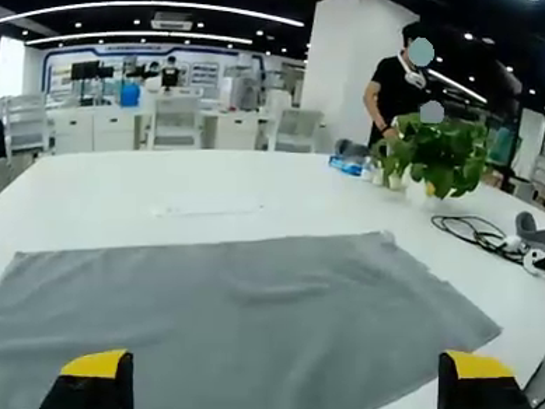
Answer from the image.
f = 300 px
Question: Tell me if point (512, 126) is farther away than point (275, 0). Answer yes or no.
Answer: no

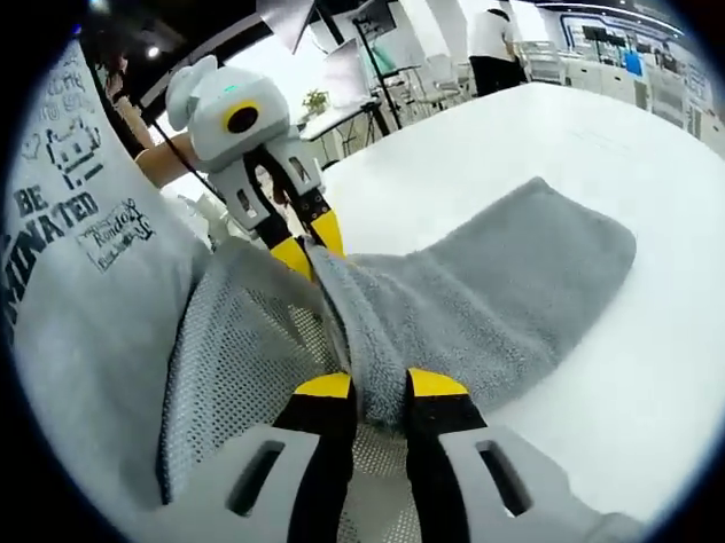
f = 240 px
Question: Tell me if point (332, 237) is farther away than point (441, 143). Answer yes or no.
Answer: no

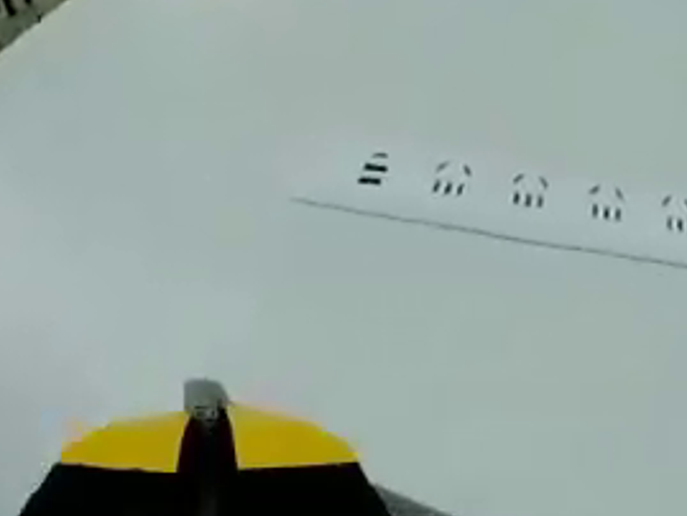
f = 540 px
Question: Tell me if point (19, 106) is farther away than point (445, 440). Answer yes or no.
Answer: yes

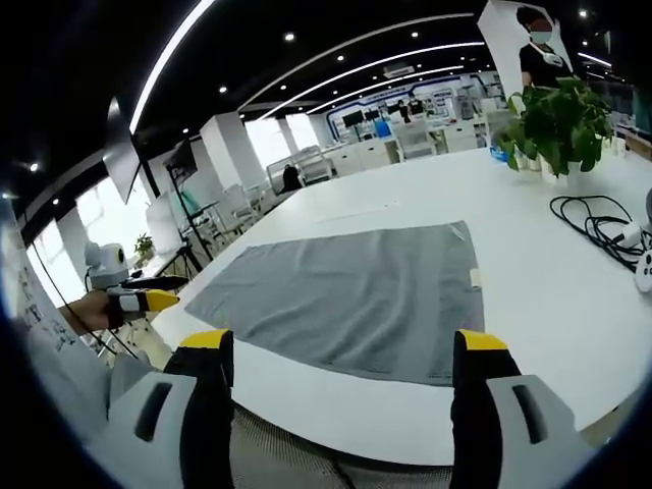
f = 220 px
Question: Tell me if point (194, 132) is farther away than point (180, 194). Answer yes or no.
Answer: yes

